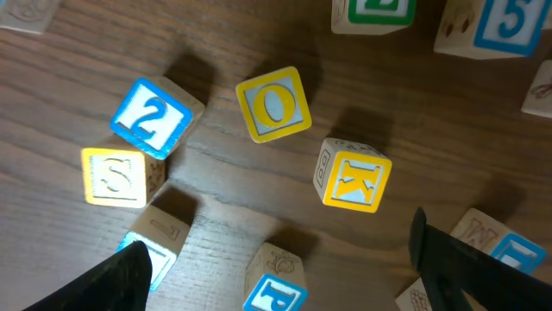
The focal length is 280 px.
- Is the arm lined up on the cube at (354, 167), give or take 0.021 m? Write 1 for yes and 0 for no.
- 0
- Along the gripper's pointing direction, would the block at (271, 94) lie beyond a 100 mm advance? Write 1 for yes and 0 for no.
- 0
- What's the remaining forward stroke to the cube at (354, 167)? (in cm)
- ~5.7 cm
